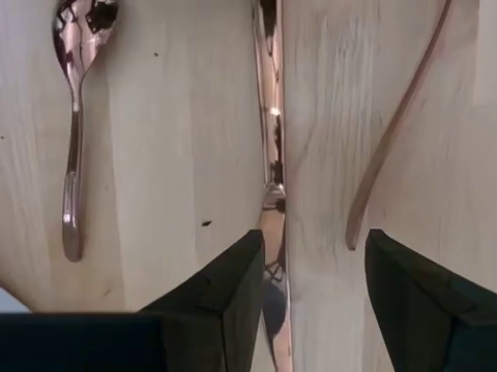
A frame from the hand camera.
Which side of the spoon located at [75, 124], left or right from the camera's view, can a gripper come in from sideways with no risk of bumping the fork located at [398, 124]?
left
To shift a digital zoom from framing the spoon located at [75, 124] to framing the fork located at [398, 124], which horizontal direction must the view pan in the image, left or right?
right
